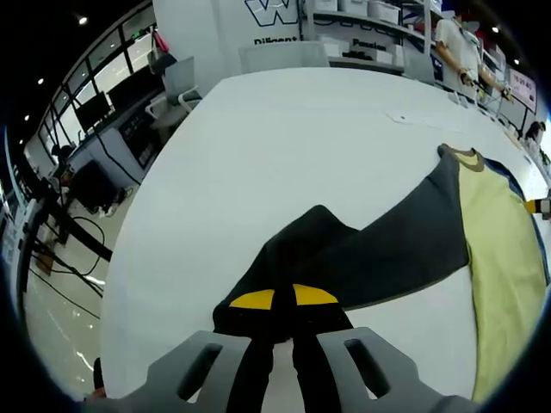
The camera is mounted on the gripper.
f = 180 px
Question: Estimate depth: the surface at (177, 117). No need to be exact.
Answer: 1.32 m

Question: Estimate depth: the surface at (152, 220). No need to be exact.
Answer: 0.18 m

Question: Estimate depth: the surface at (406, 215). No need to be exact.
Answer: 0.14 m

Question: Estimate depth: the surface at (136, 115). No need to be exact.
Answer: 1.22 m

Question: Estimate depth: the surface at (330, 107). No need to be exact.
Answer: 0.31 m

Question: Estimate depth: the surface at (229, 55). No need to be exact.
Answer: 1.59 m

